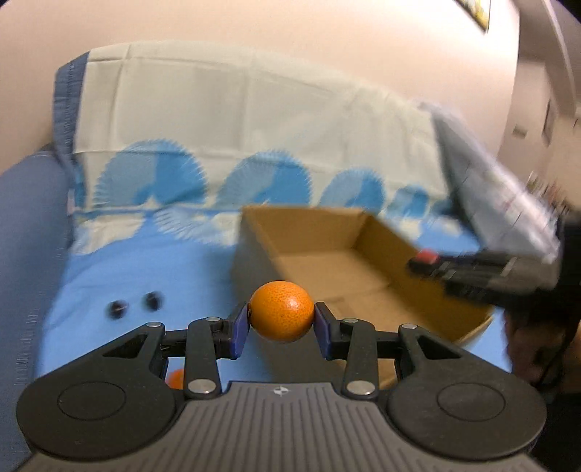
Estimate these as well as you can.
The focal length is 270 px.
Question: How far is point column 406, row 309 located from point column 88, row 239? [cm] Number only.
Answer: 65.4

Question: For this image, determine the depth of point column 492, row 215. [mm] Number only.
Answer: 865

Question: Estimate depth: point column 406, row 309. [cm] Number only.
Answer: 44.9

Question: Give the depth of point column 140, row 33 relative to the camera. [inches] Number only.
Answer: 19.5

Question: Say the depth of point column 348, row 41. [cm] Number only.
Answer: 74.1

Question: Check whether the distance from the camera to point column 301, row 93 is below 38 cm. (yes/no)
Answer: No

